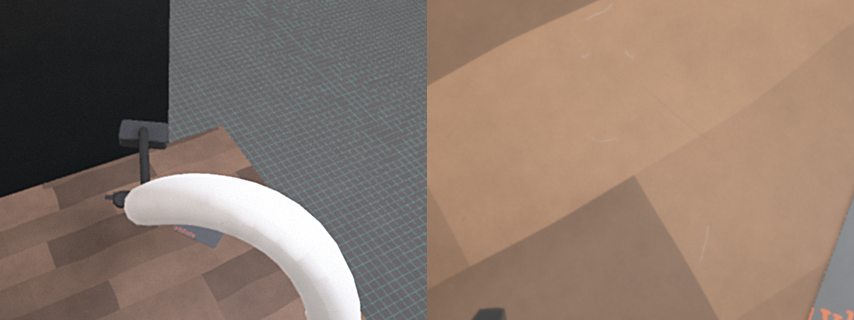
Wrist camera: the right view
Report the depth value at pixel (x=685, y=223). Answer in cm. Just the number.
22.2
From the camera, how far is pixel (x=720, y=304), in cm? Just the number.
21.6
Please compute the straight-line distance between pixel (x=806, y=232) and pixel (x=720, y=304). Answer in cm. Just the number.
3.5
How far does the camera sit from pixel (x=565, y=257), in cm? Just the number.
22.0
